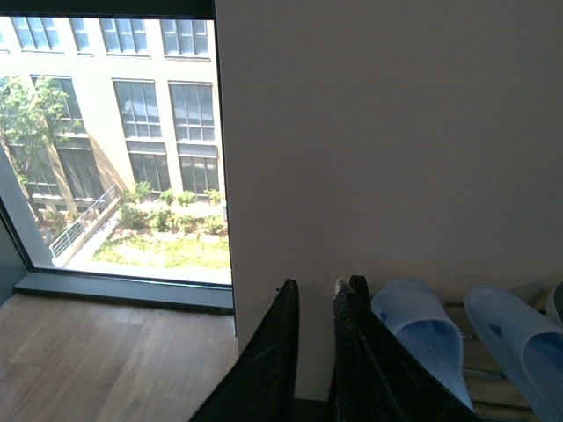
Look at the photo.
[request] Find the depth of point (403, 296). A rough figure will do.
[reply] Around 47 cm.
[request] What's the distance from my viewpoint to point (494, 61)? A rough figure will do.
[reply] About 38 cm from the camera.
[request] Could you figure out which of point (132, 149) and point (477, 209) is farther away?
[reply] Point (132, 149), it's more distant.
